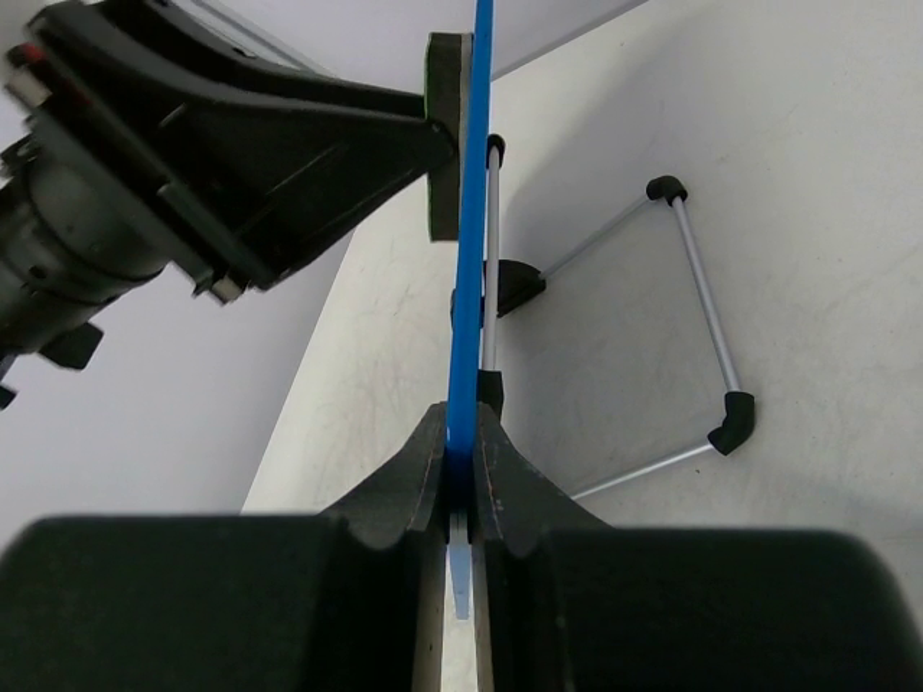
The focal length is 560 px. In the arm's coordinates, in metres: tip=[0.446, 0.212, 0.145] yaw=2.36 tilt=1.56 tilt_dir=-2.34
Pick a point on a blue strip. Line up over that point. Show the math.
Blue strip: pixel (466, 338)
Spot straight below the gripper: (735, 528)
Error right in the image ≈ 0.027 m, ignoring height (the point only appears left of the landing spot because of the viewpoint)
Error up in the image ≈ 0.001 m
Image right, in the arm's axes = (cos(yaw), sin(yaw)) = (cos(2.36), sin(2.36)) = (-0.710, 0.704)
Image up, in the arm's axes = (-sin(yaw), cos(yaw)) = (-0.704, -0.710)
Move = error right × image right + error up × image up = 0.027 × (-0.710, 0.704) + 0.001 × (-0.704, -0.710) = (-0.020, 0.018) m
Goal = tip + move = (0.446, 0.212) + (-0.020, 0.018) = (0.426, 0.230) m
Length of the move = √((-0.020)² + 0.018²) = 0.027 m
Lined up before moving (within 0.02 m)? 0.027 ≥ 0.02, so no
